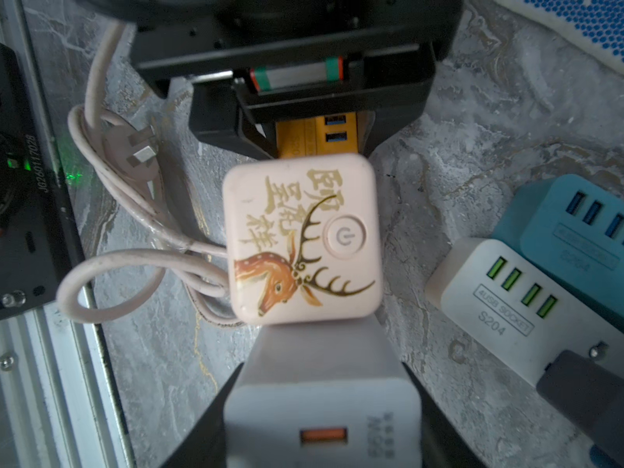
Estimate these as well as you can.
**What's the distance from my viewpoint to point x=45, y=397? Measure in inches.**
Somewhere near 8.4 in.

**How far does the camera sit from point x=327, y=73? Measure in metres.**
The depth is 0.086 m.

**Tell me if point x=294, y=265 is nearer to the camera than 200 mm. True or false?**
True.

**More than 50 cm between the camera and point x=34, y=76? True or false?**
False.

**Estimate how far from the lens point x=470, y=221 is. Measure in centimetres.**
Maybe 16.9 cm.

